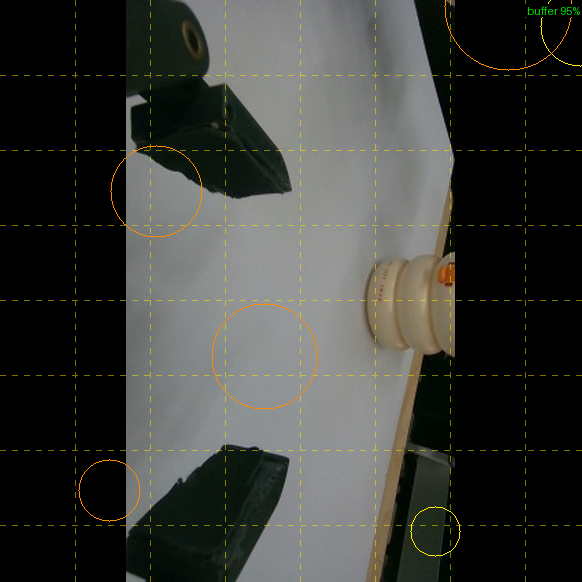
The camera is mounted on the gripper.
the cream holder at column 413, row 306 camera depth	27.4 cm
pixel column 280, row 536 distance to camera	21.1 cm
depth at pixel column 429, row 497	137.5 cm
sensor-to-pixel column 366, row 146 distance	32.2 cm
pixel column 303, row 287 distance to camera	23.7 cm
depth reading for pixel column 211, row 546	6.0 cm
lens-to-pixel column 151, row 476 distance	14.6 cm
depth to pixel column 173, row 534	6.4 cm
